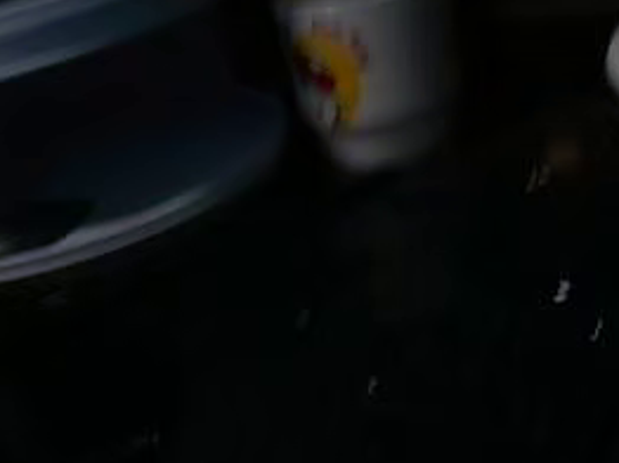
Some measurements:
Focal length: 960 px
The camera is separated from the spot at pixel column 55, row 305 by 40.5 cm.
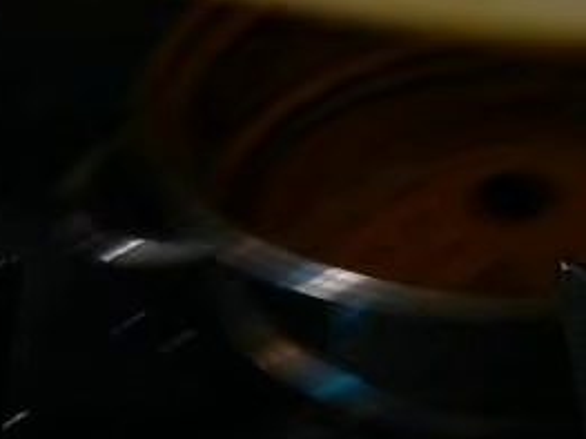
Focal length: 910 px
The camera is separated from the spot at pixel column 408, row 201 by 22.4 cm.
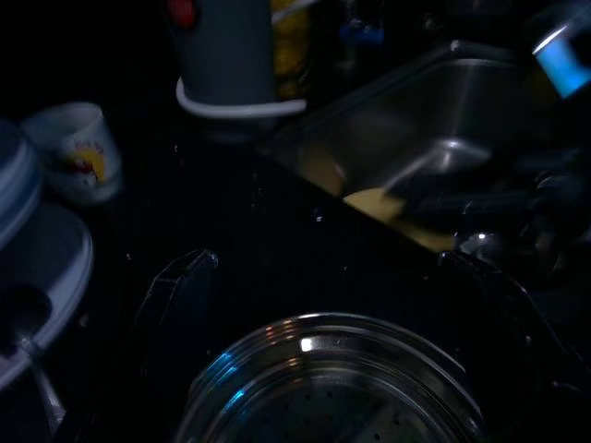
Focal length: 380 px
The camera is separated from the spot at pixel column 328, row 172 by 58.2 cm.
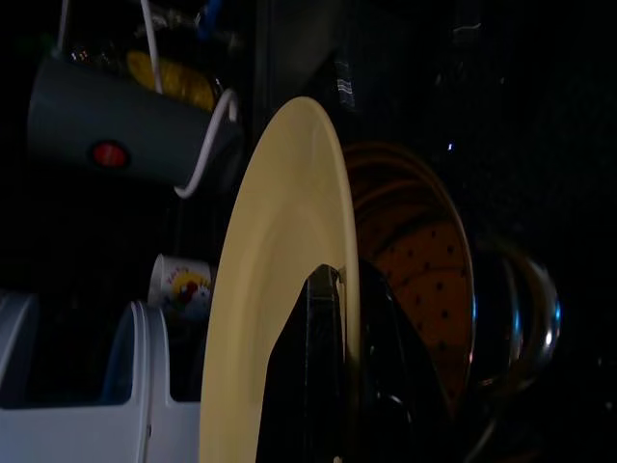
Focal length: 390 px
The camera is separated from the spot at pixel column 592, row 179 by 14.7 cm.
